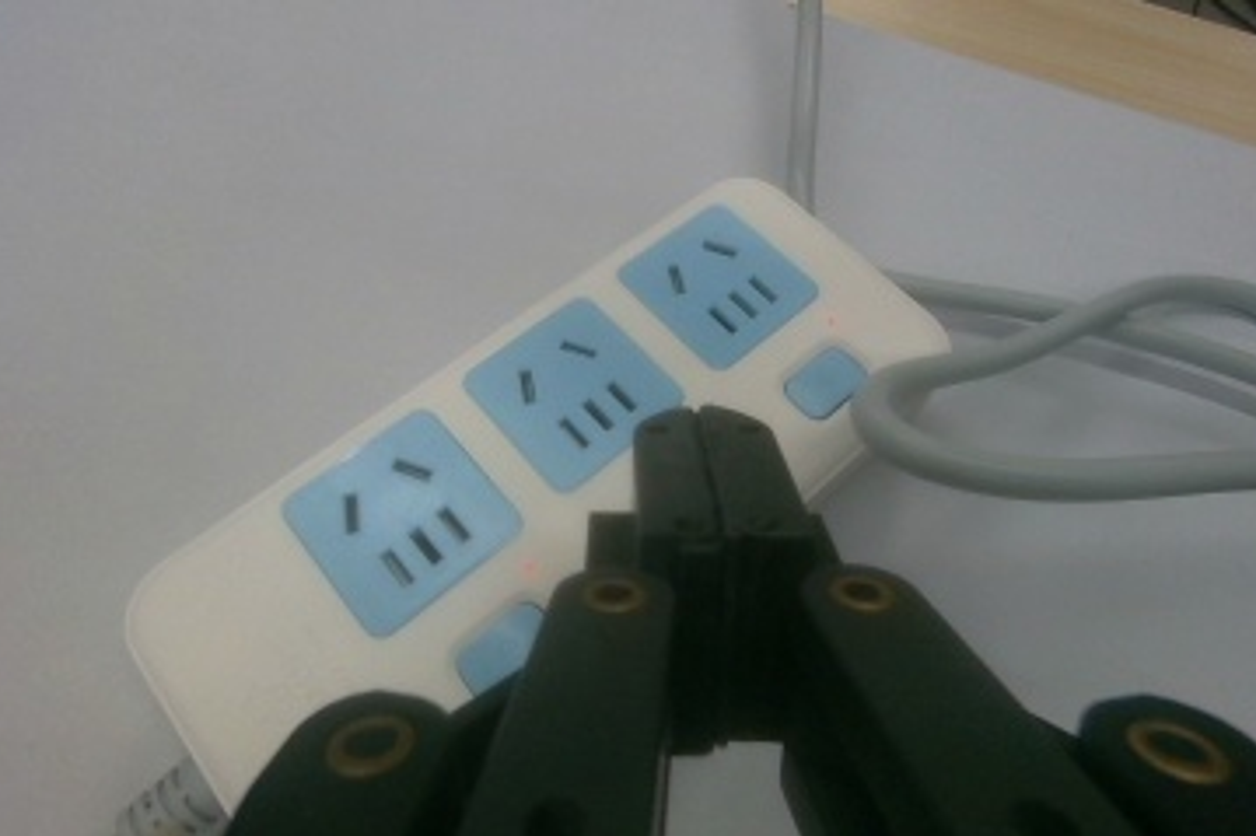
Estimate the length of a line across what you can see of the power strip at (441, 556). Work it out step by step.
Physical span ~ 16.2 cm
Opposite edges: (180, 731), (872, 269)
Apparent span = sqrt((872 - 180)**2 + (731 - 269)**2) = 832 px
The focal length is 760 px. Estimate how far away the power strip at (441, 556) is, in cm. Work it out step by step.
Depth = focal length * physical span / apparent span = 760 * 16.2 / 832 = 14.8 cm
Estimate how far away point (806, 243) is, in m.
0.175
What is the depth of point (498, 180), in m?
0.216
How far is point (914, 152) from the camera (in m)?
0.230
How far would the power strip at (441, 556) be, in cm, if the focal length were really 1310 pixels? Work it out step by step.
Depth = focal length * physical span / apparent span = 1310 * 16.2 / 832 = 25.5 cm
